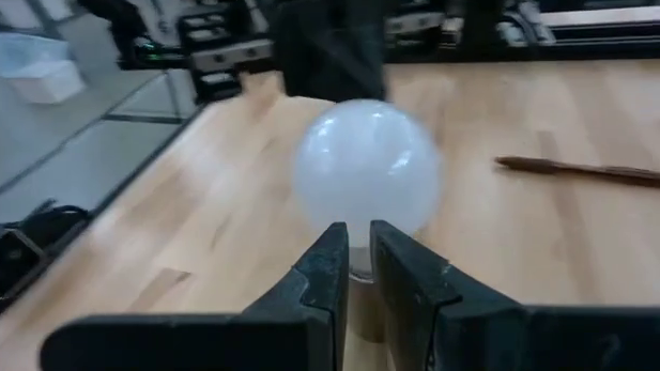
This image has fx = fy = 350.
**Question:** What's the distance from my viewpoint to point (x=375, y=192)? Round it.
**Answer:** 12 cm.

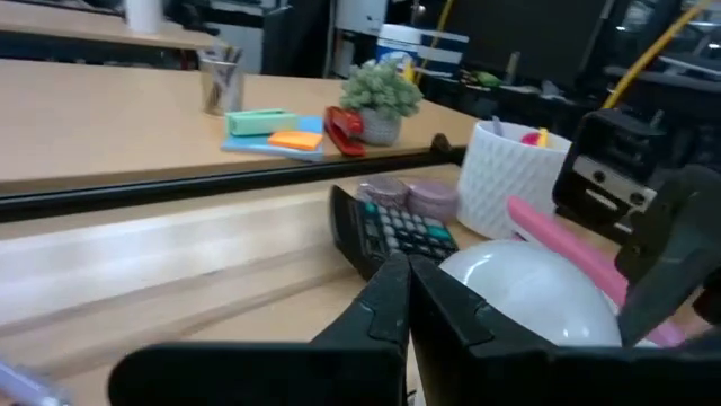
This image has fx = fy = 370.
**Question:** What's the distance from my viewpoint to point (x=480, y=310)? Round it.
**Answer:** 7 cm.

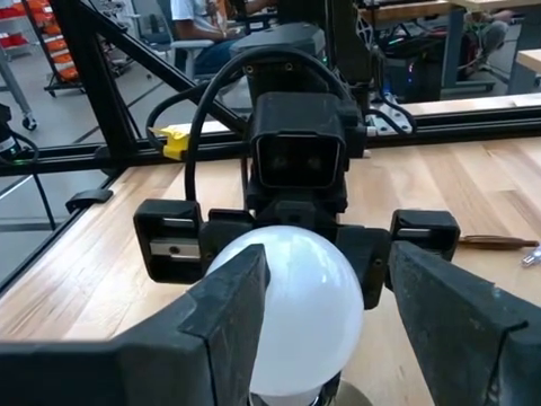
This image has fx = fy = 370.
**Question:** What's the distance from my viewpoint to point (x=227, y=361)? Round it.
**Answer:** 7 cm.

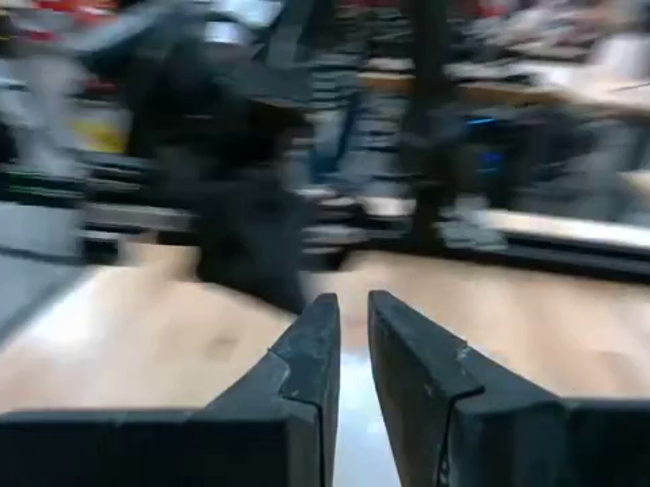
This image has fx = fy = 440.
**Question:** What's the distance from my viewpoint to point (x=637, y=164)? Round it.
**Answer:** 176 cm.

